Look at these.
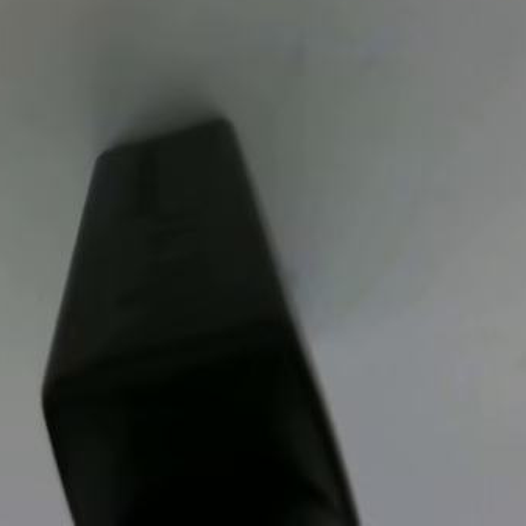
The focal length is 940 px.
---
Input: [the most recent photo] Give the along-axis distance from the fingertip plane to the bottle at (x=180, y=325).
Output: 0.008 m.
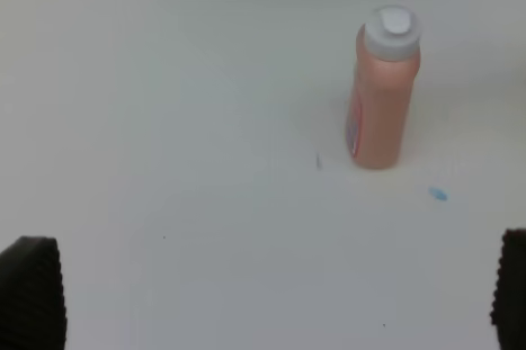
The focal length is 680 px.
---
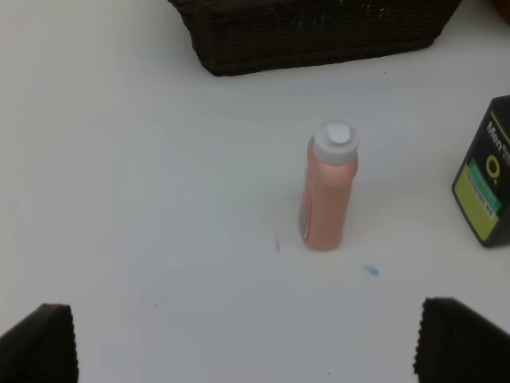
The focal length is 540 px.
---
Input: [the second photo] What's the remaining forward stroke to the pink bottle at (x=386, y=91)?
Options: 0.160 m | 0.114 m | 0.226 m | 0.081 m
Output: 0.226 m
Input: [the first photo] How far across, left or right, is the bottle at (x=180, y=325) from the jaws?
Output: 0.012 m left.
